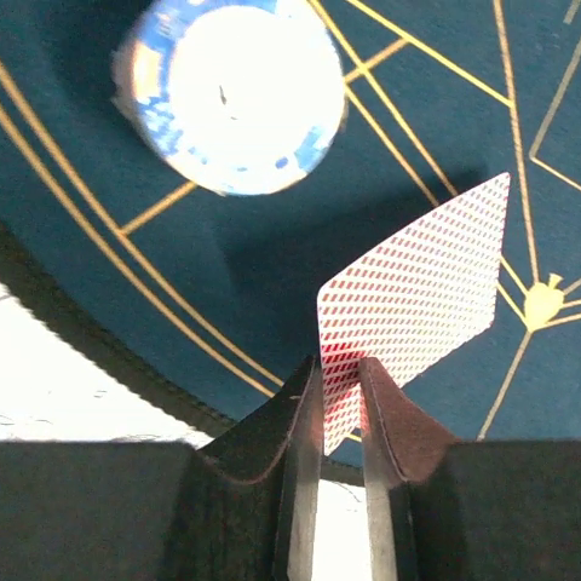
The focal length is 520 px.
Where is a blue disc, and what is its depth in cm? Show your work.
Position in the image: (230, 78)
Edge pixels: (126, 97), (344, 97)
Apparent size = 344 - 126 = 218 px
Actual size ~ 4.1 cm
Distance = focal length * actual size / apparent size = 520 * 4.1 / 218 = 9.8 cm
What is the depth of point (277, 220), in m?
0.145
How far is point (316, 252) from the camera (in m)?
0.154
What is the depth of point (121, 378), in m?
0.142
